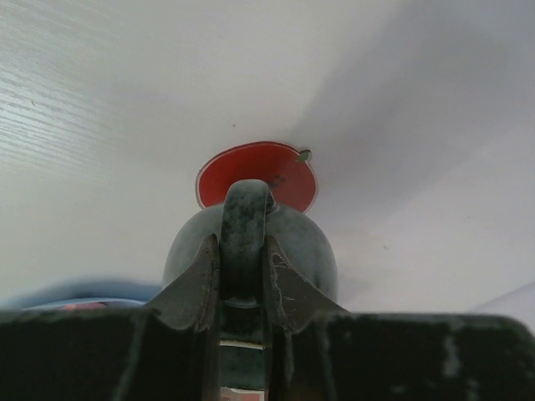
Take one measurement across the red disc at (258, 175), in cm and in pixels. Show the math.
Physical size ~ 7.6 cm
Endpoints: (200, 172), (314, 178)
Size in the image = sqrt((314 - 200)**2 + (178 - 172)**2) = 114 px
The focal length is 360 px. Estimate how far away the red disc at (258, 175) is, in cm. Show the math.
Depth = focal length * physical size / size in the image = 360 * 7.6 / 114 = 24.0 cm
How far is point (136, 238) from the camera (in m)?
0.28
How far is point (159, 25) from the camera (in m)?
0.15
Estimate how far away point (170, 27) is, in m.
0.16
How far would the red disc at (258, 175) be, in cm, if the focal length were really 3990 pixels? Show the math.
Depth = focal length * physical size / size in the image = 3990 * 7.6 / 114 = 266.0 cm
